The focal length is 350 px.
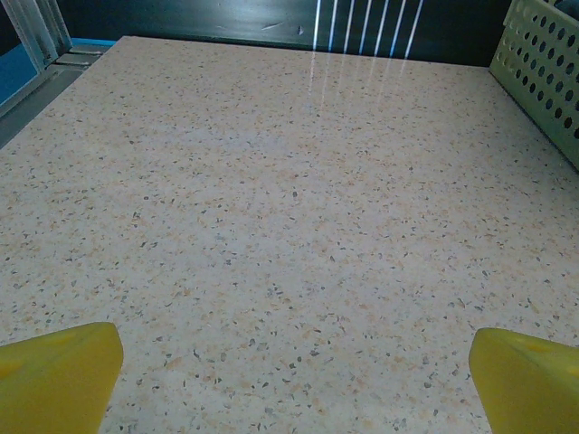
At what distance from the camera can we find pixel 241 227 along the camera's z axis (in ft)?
0.72

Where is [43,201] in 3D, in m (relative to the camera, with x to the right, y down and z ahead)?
(-0.158, -0.010, 0.224)

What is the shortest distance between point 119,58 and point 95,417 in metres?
0.38

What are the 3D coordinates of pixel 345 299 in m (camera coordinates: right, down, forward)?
(0.030, 0.044, 0.188)

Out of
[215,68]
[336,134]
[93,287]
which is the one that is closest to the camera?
[93,287]

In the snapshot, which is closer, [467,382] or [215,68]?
[467,382]

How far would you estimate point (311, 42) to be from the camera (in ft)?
1.35

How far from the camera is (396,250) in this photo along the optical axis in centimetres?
21.3

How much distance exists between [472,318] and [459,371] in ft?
0.10

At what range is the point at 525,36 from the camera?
0.33 m

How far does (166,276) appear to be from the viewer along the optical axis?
7.54 inches

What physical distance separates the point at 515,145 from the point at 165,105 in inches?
12.06

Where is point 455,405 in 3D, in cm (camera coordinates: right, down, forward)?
(7.4, 8.4, 15.4)

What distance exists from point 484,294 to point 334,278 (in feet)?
0.28

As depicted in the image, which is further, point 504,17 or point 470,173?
point 504,17

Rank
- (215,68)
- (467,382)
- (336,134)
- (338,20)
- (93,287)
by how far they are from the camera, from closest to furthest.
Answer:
(467,382) < (93,287) < (336,134) < (215,68) < (338,20)

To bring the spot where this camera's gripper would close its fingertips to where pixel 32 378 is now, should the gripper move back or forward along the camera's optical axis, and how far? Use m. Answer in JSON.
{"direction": "back", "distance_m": 0.028}

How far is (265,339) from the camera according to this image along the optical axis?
6.73 inches

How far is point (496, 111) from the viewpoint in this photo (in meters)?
0.34

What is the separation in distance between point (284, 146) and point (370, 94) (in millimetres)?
126

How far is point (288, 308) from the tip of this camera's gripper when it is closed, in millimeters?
90

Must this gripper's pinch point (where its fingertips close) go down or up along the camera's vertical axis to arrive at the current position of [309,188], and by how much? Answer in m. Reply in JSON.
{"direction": "up", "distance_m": 0.054}

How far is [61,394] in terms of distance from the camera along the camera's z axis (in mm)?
73

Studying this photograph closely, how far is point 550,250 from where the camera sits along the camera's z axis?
0.22m

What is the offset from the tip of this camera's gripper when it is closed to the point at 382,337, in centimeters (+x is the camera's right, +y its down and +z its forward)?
(4.5, 2.6, 8.1)

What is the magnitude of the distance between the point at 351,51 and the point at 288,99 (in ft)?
0.47

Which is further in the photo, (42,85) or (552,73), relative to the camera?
(42,85)
